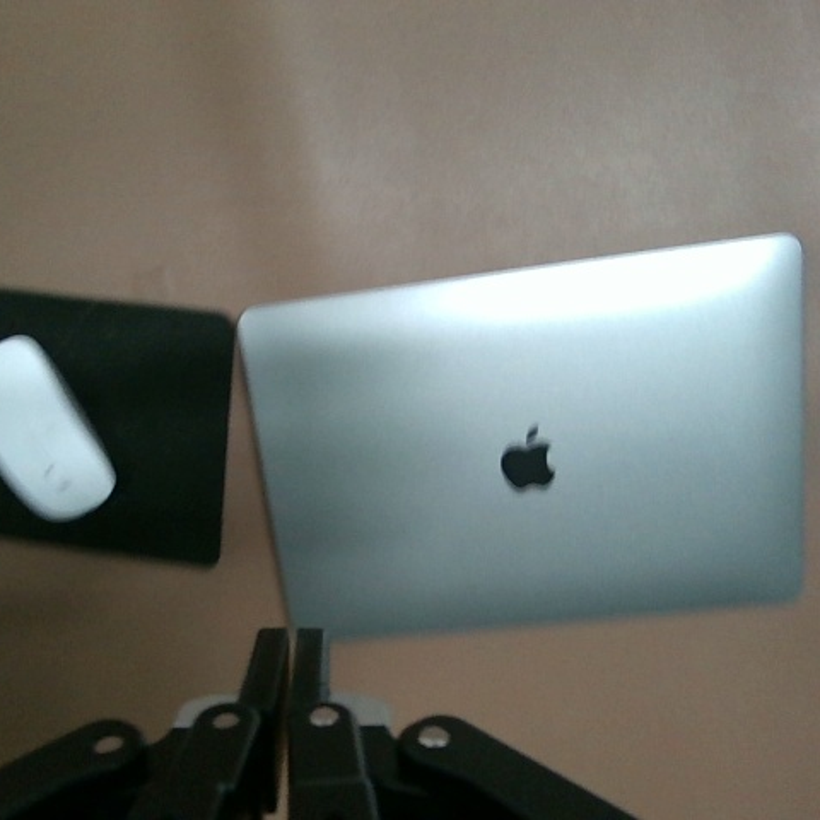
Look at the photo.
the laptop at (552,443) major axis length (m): 0.304
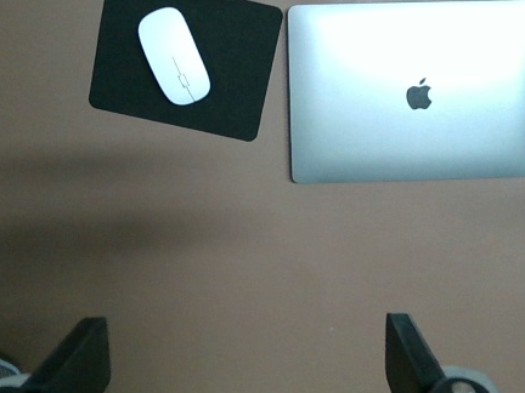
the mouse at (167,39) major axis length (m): 0.110
